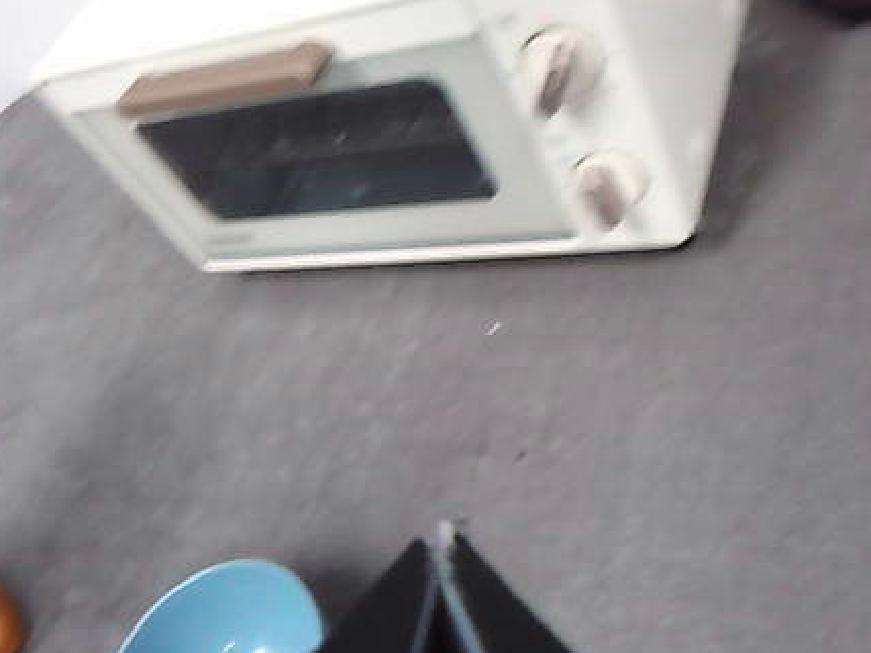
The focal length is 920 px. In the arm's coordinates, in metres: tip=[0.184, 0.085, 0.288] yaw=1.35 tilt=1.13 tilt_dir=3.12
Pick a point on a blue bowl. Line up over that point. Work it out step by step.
Blue bowl: at (211, 647)
Spot straight below the gripper: below the image
Offset right in the image ≈ -0.235 m
Offset up in the image ≈ 0.139 m
Image right, in the arm's axes = (cos(yaw), sin(yaw)) = (cos(1.35), sin(1.35)) = (0.219, 0.976)
Image up, in the arm's axes = (-sin(yaw), cos(yaw)) = (-0.976, 0.219)
Move = offset right × image right + offset up × image up = -0.235 × (0.219, 0.976) + 0.139 × (-0.976, 0.219) = (-0.187, -0.199) m
Goal = tip + move = (0.184, 0.085) + (-0.187, -0.199) = (-0.003, -0.114) m
Distance to move = √((-0.187)² + (-0.199)²) = 0.273 m
Lined up to begin with (within 0.02 m)? 0.273 ≥ 0.02, so no
